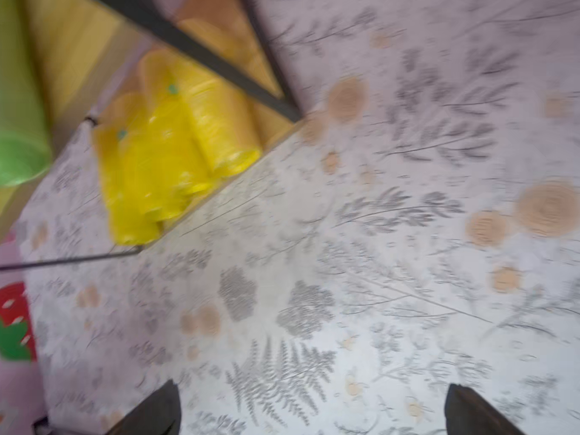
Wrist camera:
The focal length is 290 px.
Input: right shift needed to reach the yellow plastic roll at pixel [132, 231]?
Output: no
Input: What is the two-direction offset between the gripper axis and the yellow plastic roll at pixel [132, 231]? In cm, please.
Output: left: 21.8 centimetres, down: 5.4 centimetres
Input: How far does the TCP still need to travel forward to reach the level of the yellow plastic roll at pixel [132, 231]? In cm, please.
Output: approx. 25.4 centimetres
